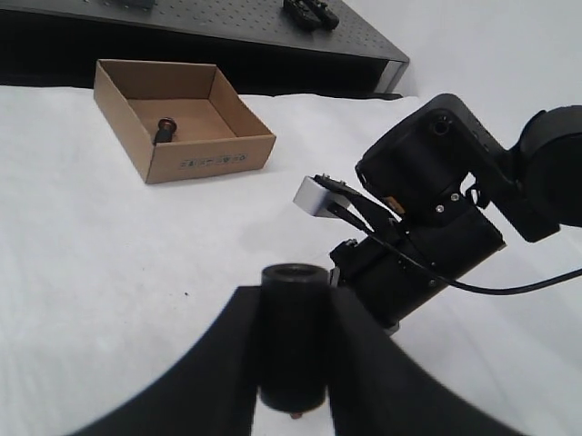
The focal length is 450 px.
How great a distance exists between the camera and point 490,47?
30.71 inches

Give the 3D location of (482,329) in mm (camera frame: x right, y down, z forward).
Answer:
(203, 139, 482)

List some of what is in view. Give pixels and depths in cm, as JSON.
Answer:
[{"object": "black sleeve", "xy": [293, 309], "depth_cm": 10.7}]

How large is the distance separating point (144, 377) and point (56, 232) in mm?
141

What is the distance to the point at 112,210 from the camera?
0.40m

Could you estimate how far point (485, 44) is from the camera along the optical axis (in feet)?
2.58

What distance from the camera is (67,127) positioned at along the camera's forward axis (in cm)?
45.8

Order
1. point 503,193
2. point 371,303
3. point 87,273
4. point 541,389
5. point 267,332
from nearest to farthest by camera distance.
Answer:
point 267,332 → point 503,193 → point 371,303 → point 87,273 → point 541,389

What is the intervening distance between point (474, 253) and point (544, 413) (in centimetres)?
25.6

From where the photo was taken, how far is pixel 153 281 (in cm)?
36.7

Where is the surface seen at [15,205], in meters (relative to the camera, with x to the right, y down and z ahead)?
(-0.224, 0.006, 0.368)

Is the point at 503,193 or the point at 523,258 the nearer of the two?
the point at 503,193

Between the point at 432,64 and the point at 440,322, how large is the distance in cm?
58.0

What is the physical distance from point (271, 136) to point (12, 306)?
298 mm

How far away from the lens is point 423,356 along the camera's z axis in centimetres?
42.1

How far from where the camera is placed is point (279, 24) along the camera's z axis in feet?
2.50

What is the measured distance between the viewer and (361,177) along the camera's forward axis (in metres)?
0.30

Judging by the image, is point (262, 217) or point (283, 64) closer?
point (262, 217)
